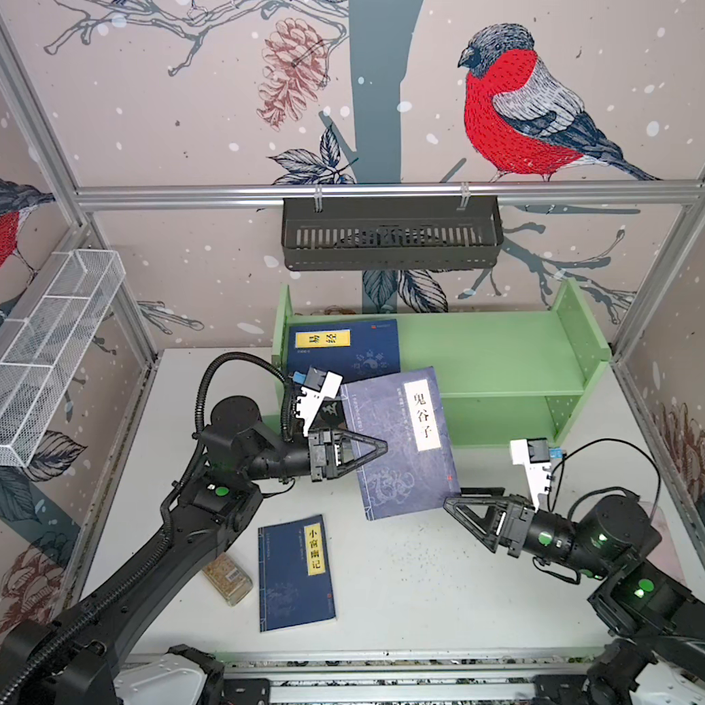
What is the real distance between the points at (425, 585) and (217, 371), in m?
0.543
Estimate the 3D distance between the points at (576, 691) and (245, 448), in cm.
62.8
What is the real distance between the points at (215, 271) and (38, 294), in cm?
36.8
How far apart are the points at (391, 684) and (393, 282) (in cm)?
80.0
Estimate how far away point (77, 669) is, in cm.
39.5
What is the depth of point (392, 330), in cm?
81.4
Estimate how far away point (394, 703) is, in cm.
75.7
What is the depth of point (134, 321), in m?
1.172
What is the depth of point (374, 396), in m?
0.653
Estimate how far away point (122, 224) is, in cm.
100.2
